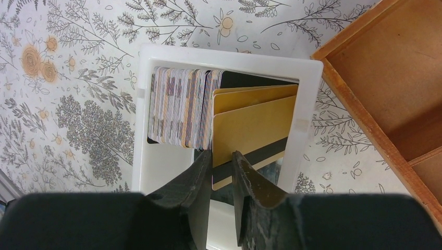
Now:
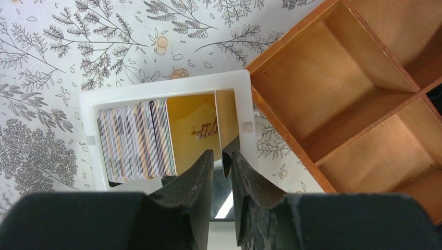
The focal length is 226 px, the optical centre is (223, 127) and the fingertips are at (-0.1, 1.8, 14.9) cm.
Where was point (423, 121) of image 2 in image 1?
out of view
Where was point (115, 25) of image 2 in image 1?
[181, 8]
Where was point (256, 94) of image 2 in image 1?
[336, 75]
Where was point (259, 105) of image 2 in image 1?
[339, 88]
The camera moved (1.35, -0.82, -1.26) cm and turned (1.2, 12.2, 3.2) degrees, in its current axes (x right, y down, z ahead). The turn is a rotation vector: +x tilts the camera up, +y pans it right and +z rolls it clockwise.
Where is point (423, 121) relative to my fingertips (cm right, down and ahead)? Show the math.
Match in image 1: out of view, so can't triangulate
Estimated depth ≈ 16.3 cm
Right of the camera ≈ 14.7 cm
Down from the camera ≈ -0.4 cm
Offset = (right, down, depth) − fingertips = (14.7, -0.4, 16.3) − (-0.1, 1.8, 14.9) = (14.8, -2.2, 1.4) cm
Between the fingers? no
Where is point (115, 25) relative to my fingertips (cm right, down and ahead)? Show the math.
Match in image 1: (181, 8)
Lens distortion: small
Without the rotation = (181, 8) rotated by (-1.2, -12.2, -3.2) degrees = (122, 10)
Shift in y = 10 − 25 = -15 px
Pixels from centre = 10 − 127 = -117 px
Depth = (focal length × move down − pixels from centre × move ahead) / shift = (226 × (-0.82) − (-117) × (-1.26)) / (-15) = (-185.32 − 147.42) / (-15) = -332.74 / (-15) = 22.2 cm
Right of the camera ≈ -10.7 cm
Down from the camera ≈ -10.1 cm
Offset = (right, down, depth) − fingertips = (-10.7, -10.1, 22.2) − (-0.1, 1.8, 14.9) = (-10.6, -11.9, 7.3) cm
Between the fingers? no
